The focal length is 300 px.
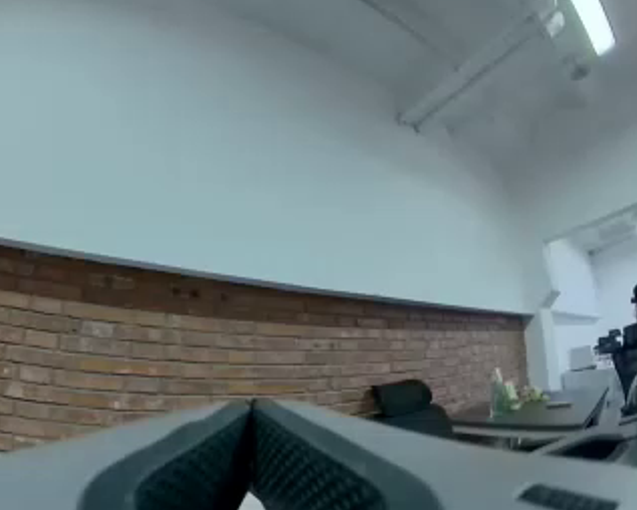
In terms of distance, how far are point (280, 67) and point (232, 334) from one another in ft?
4.734

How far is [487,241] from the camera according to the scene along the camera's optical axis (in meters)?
2.420

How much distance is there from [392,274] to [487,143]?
7.409 feet

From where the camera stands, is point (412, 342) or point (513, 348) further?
point (513, 348)

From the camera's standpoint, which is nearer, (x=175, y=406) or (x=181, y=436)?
(x=181, y=436)

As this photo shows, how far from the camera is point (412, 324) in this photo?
1743mm

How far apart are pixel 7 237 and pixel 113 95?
676mm

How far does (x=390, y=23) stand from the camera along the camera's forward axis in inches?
69.16

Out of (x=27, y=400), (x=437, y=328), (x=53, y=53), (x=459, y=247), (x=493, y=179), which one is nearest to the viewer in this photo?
(x=27, y=400)

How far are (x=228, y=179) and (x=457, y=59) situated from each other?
2.105m

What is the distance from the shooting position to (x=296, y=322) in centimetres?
127.9

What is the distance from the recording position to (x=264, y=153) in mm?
1266

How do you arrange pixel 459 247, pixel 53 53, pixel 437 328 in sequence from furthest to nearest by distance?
1. pixel 459 247
2. pixel 437 328
3. pixel 53 53

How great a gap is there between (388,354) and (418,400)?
0.275 metres

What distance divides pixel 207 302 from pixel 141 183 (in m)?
0.497

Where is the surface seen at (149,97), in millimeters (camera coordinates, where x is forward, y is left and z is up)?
(1004, 648, 647)

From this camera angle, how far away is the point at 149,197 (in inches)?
35.51

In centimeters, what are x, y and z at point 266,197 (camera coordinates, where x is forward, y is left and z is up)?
(120.1, 20.6, 23.3)

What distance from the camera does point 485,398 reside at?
2059mm

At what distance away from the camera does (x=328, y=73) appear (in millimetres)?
1806

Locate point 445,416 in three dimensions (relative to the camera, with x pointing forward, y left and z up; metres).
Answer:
(1.414, -0.655, -0.790)

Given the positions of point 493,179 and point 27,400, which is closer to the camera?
point 27,400

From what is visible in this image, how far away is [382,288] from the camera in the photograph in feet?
4.819
